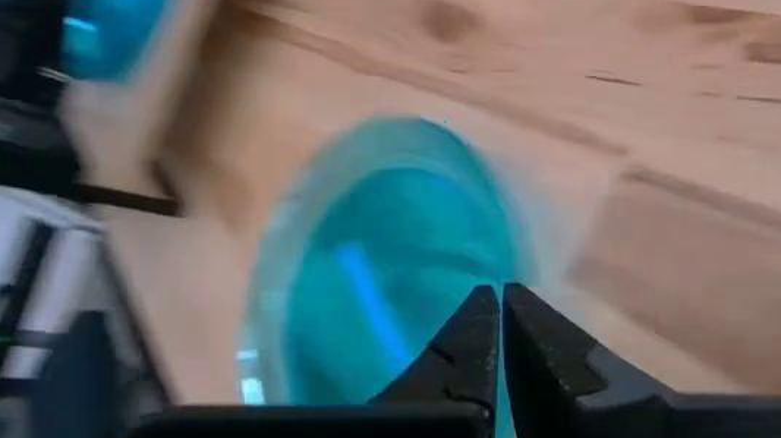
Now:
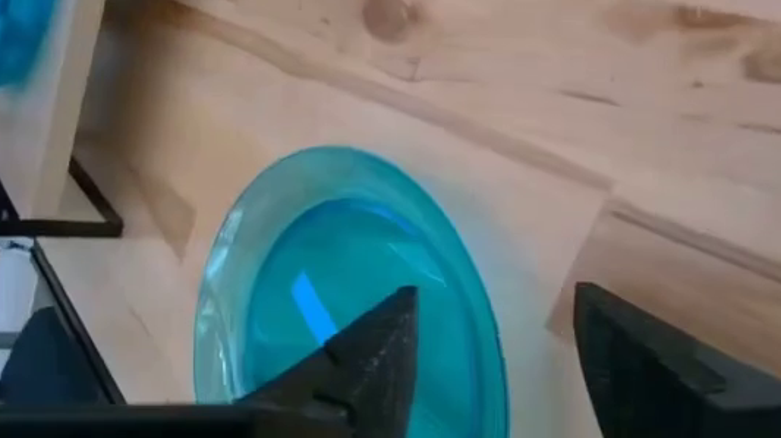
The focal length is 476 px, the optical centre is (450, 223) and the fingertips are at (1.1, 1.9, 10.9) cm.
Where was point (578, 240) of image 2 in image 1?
[598, 199]
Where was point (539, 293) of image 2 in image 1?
[564, 246]
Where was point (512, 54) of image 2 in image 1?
[552, 49]
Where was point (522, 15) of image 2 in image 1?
[563, 17]
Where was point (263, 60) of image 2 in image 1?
[333, 61]
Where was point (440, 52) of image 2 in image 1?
[491, 49]
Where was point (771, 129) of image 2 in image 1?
[768, 100]
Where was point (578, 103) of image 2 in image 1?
[604, 85]
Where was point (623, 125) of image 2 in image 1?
[642, 102]
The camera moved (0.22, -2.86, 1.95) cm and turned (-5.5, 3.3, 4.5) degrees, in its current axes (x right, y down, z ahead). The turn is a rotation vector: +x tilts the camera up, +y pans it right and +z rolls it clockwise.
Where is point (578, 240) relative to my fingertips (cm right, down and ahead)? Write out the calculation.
Match in image 1: (598, 199)
Lens distortion: small
Corrected for the turn = (598, 199) rotated by (5.5, -3.3, -4.5) degrees = (566, 143)
Parallax in y = 143 - 240 = -97 px
Pixels from centre = 143 - 223 = -80 px
Depth = (focal length × move down - pixels from centre × move ahead) / parallax = (476 × (-2.86) - (-80) × 1.95) / (-97) = (-1361.36 - (-156)) / (-97) = -1205.36 / (-97) = 12.4 cm
Right of the camera = (x - centre x) × depth / focal length = (578 - 450) × 12.4 / 476 = 3.3 cm
Down from the camera = (y - centre y) × depth / focal length = (240 - 223) × 12.4 / 476 = 0.4 cm
Offset = (right, down, depth) - fingertips = (3.3, 0.4, 12.4) - (1.1, 1.9, 10.9) = (2.2, -1.5, 1.5) cm
Between the fingers? no
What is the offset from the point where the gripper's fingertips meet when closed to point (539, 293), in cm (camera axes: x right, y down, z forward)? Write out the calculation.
Match in image 1: (564, 246)
Lens distortion: small
Corrected for the turn = (564, 246) rotated by (5.5, -3.3, -4.5) degrees = (535, 192)
Parallax in y = 192 - 293 = -101 px
Pixels from centre = 192 - 223 = -31 px
Depth = (focal length × move down - pixels from centre × move ahead) / parallax = (476 × (-2.86) - (-31) × 1.95) / (-101) = (-1361.36 - (-60.45)) / (-101) = -1300.91 / (-101) = 12.9 cm
Right of the camera = (x - centre x) × depth / focal length = (539 - 450) × 12.9 / 476 = 2.4 cm
Down from the camera = (y - centre y) × depth / focal length = (293 - 223) × 12.9 / 476 = 1.9 cm
Offset = (right, down, depth) - fingertips = (2.4, 1.9, 12.9) - (1.1, 1.9, 10.9) = (1.3, 0.0, 2.0) cm
Between the fingers? no
